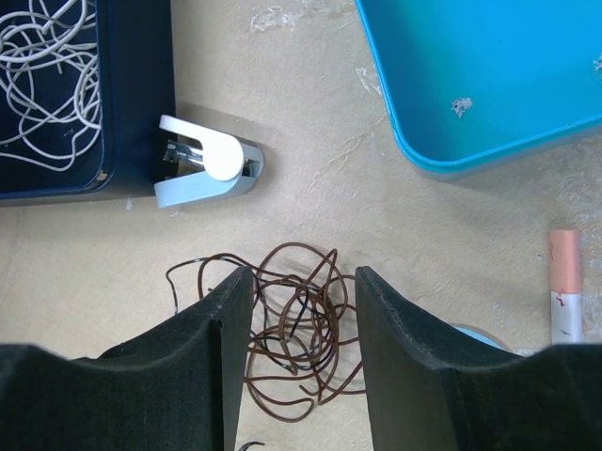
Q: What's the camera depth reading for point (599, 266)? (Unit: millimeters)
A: 192 mm
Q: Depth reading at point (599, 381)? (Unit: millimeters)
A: 32 mm
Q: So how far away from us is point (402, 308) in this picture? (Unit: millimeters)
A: 99 mm
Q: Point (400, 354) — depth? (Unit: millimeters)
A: 76 mm
